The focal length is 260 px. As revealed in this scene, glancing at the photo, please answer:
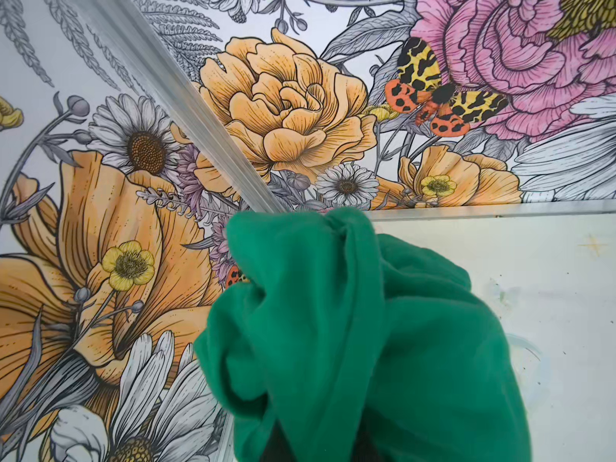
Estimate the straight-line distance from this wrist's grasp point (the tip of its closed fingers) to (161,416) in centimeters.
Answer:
40.2

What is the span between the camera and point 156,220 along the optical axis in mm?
374

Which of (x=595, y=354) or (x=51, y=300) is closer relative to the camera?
(x=51, y=300)

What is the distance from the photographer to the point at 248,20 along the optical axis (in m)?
0.304

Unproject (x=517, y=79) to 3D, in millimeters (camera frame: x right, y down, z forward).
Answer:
(248, -167, 290)

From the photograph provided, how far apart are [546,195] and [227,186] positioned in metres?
0.571

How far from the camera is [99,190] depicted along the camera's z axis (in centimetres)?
31.1

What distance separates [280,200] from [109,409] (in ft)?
1.385

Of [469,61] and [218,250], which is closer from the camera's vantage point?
[469,61]

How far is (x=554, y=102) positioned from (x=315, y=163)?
34.2 cm

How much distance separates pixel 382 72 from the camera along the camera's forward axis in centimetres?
31.8

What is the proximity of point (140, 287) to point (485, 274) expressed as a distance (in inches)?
19.83

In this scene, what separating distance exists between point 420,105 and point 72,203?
43.0 cm

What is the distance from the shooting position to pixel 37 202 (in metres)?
0.264

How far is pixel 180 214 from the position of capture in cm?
41.0

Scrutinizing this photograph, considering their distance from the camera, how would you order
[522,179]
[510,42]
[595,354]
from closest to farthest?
[510,42] → [595,354] → [522,179]

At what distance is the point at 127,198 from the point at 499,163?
0.535 metres

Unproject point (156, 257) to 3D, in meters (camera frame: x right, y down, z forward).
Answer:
(-0.210, 0.034, 0.374)

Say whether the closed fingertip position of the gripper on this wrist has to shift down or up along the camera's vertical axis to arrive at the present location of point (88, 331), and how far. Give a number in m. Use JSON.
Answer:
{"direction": "down", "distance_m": 0.055}

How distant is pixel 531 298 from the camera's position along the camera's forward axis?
365 millimetres

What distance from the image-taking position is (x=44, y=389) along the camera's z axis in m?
0.269

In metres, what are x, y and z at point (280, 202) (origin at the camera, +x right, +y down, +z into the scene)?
(-0.065, -0.064, 0.617)

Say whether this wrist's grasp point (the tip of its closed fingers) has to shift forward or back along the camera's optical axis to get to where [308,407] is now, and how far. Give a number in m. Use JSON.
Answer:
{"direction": "back", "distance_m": 0.026}

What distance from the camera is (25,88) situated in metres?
0.255

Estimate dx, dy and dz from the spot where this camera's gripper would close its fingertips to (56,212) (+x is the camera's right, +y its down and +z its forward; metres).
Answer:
(-0.259, -0.066, 0.181)

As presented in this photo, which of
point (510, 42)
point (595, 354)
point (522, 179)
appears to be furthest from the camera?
point (522, 179)

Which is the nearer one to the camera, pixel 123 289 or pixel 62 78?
pixel 62 78
